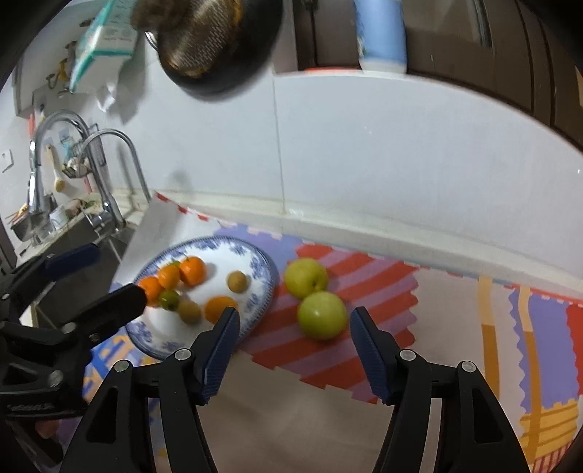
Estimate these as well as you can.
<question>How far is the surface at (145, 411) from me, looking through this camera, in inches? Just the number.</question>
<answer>2.0</answer>
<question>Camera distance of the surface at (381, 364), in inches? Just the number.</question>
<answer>2.8</answer>
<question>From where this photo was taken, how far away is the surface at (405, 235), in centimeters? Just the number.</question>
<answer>27.5</answer>
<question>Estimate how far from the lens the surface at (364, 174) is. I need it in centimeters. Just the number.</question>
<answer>25.8</answer>
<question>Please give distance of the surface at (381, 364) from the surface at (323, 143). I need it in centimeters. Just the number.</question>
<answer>25.4</answer>
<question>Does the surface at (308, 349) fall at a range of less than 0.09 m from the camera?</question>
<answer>No.</answer>
